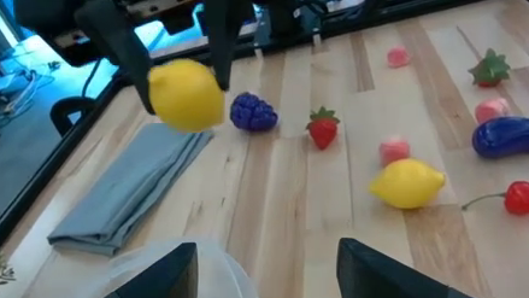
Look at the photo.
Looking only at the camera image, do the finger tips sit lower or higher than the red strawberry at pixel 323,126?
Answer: lower
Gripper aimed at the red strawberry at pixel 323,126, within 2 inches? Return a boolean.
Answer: false
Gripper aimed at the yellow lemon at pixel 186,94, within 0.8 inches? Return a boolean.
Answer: false
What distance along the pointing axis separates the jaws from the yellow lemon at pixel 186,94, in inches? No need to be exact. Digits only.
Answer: 5
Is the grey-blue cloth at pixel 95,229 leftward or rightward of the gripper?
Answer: left
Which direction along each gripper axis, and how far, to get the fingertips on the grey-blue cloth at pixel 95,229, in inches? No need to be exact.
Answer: 6 to the left, then 5 down, then 12 forward
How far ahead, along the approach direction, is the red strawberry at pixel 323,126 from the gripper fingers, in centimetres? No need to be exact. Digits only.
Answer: 35
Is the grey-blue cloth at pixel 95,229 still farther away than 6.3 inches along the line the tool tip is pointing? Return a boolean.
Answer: true
